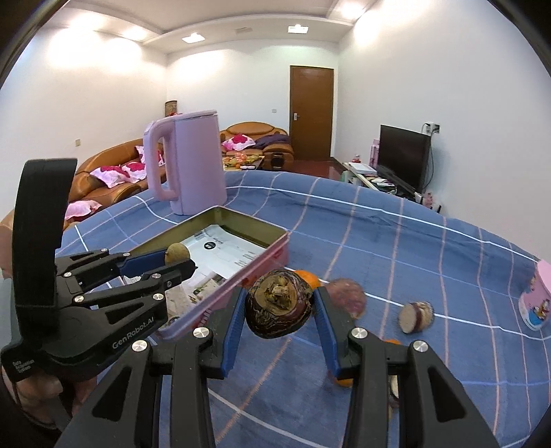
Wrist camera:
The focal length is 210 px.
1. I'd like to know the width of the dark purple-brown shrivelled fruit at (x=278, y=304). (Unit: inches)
My estimate is 1.6 in.
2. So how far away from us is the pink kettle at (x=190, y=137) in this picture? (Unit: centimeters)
34.3 cm, roughly.
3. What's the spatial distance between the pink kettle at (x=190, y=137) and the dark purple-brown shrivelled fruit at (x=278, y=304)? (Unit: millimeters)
My estimate is 366 mm.
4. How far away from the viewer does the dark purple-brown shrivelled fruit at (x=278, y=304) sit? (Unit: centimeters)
The camera is 10.5 cm from the dark purple-brown shrivelled fruit at (x=278, y=304).
